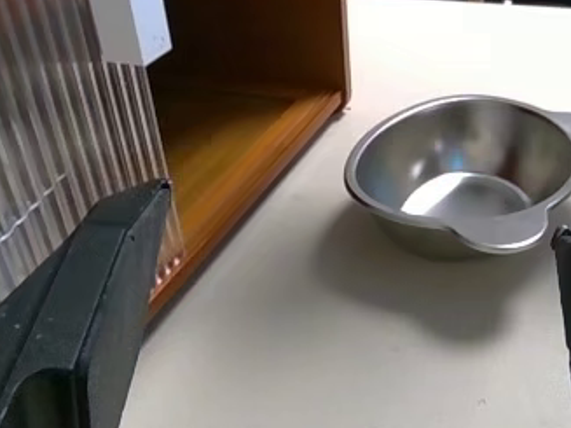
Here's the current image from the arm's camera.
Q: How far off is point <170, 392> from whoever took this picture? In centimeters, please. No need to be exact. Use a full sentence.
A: The distance from the camera to point <170, 392> is 30cm.
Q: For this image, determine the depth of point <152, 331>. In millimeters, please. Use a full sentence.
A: Point <152, 331> lies at roughly 329mm from the camera.
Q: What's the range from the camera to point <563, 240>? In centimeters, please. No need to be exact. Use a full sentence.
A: Looking through the camera, point <563, 240> is about 11cm away.
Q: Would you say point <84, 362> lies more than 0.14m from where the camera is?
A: no
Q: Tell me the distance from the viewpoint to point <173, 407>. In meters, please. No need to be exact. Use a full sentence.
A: In camera coordinates, point <173, 407> has a depth of 0.29m.
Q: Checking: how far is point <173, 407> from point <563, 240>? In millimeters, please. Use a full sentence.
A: From point <173, 407> to point <563, 240> it is 219mm.
